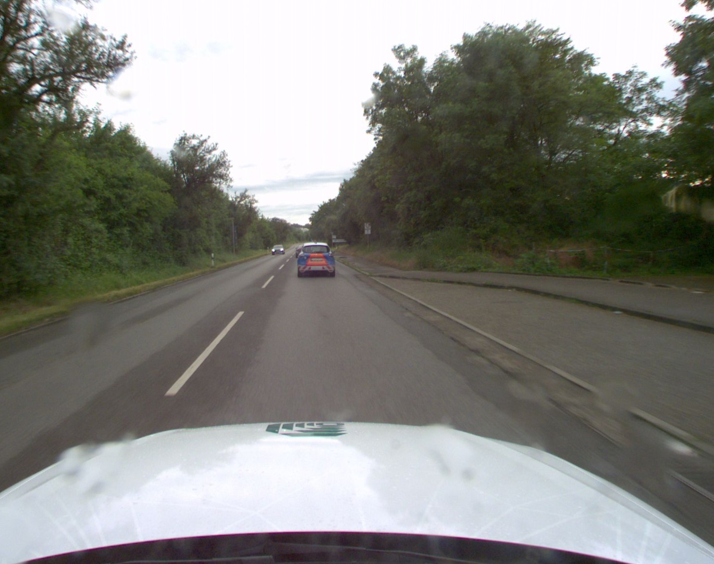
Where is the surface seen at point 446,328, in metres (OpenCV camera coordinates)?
(1.52, 0.78, 8.86)

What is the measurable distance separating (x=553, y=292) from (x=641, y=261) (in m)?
10.8

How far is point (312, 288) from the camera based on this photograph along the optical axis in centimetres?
1615

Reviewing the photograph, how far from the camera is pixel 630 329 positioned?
8185 millimetres

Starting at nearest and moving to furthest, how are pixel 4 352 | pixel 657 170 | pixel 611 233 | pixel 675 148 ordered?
pixel 4 352 → pixel 675 148 → pixel 657 170 → pixel 611 233

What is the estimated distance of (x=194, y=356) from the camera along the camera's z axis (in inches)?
253

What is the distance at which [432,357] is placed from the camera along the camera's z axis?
21.9 feet

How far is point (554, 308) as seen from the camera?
10.4 m

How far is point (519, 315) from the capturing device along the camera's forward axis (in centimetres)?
979

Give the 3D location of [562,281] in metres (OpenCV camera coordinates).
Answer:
(5.60, -0.06, 14.20)

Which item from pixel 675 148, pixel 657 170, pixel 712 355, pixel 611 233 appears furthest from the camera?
pixel 611 233

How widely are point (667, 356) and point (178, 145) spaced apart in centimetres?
3339

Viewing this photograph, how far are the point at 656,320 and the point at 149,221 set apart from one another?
93.1 ft

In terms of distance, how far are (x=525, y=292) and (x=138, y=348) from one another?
1007 cm

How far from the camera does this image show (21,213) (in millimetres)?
13275

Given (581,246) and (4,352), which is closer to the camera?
(4,352)

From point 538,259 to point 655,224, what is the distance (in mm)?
9640

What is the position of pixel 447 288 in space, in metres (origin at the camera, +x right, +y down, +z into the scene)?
(2.65, 0.16, 15.16)

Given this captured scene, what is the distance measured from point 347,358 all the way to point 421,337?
182cm

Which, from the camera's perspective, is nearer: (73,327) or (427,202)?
(73,327)

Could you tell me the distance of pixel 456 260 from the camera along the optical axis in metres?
20.7

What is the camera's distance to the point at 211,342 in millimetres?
7406

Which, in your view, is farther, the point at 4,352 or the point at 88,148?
the point at 88,148
